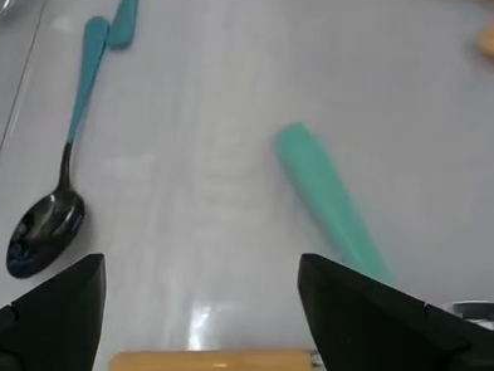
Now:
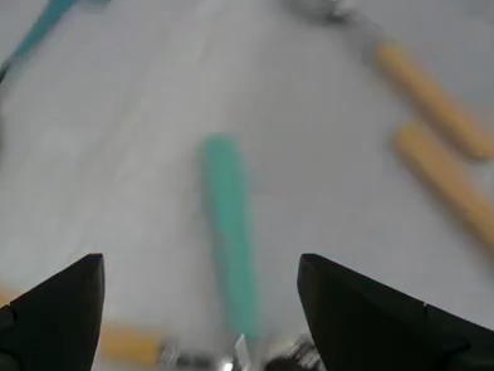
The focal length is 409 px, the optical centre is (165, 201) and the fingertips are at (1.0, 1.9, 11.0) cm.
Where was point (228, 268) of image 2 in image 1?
[346, 252]
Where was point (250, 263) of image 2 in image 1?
[367, 238]
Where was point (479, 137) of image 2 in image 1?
out of view
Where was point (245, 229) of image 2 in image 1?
[349, 206]
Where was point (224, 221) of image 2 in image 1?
[324, 207]
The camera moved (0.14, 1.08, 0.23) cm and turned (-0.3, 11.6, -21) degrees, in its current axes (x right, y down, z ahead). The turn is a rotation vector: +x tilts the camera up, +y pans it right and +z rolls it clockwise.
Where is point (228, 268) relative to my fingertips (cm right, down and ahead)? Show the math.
In image 1: (346, 252)
Lens distortion: small
With the camera's turn undone = (346, 252) rotated by (0.3, -11.6, 21) degrees = (228, 290)
Disparity in y = 290 - 268 = 22 px
Pixels from centre = 290 - 201 = 89 px
Depth = (focal length × move down - pixels from centre × move ahead) / disparity = (409 × 1.08 - 89 × 0.23) / 22 = (441.72 - 20.47) / 22 = 421.25 / 22 = 19.1 cm
Right of the camera = (x - centre x) × depth / focal length = (228 - 165) × 19.1 / 409 = 2.9 cm
Down from the camera = (y - centre y) × depth / focal length = (268 - 201) × 19.1 / 409 = 3.1 cm
From the fingertips = (right, down, depth) - fingertips = (2.9, 3.1, 19.1) - (1.0, 1.9, 11.0) = (1.9, 1.2, 8.1) cm
Between the fingers? no
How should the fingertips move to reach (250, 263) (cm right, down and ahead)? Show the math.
In image 1: (367, 238)
Lens distortion: small
With the camera's turn undone = (367, 238) rotated by (0.3, -11.6, 21) degrees = (250, 284)
Disparity in y = 284 - 263 = 21 px
Pixels from centre = 284 - 201 = 83 px
Depth = (focal length × move down - pixels from centre × move ahead) / disparity = (409 × 1.08 - 83 × 0.23) / 21 = (441.72 - 19.09) / 21 = 422.63 / 21 = 20.1 cm
Right of the camera = (x - centre x) × depth / focal length = (250 - 165) × 20.1 / 409 = 4.2 cm
Down from the camera = (y - centre y) × depth / focal length = (263 - 201) × 20.1 / 409 = 3.0 cm
From the fingertips = (right, down, depth) - fingertips = (4.2, 3.0, 20.1) - (1.0, 1.9, 11.0) = (3.2, 1.1, 9.1) cm
Between the fingers? no
